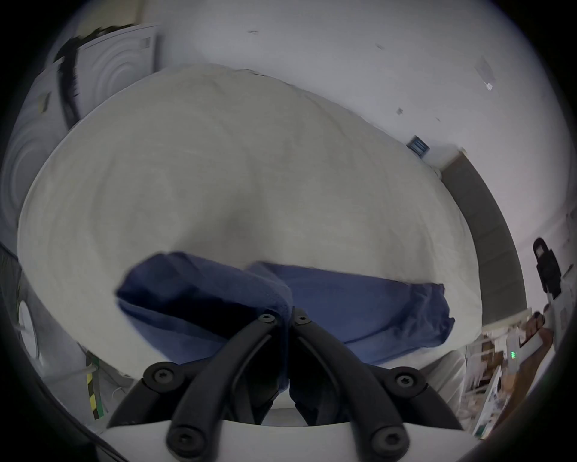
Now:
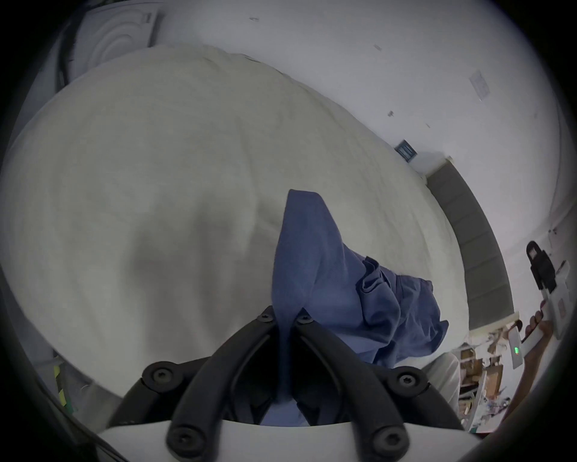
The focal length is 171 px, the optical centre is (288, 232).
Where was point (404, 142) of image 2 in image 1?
[415, 137]
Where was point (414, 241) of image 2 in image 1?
[418, 244]
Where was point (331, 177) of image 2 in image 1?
[329, 197]
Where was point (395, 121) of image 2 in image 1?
[405, 118]
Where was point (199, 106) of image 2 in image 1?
[209, 145]
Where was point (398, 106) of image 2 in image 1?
[405, 101]
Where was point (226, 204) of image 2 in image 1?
[239, 237]
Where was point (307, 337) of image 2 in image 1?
on the gripper
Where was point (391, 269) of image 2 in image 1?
[387, 276]
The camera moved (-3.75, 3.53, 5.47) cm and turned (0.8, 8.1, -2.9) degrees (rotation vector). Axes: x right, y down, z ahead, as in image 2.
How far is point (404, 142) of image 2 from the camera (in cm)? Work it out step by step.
Same point in image 1: (415, 137)
Lens distortion: too large to triangulate
Depth ≈ 93.2 cm
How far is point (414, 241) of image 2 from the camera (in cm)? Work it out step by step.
Same point in image 1: (418, 244)
Lens distortion: too large to triangulate
Depth ≈ 39.3 cm
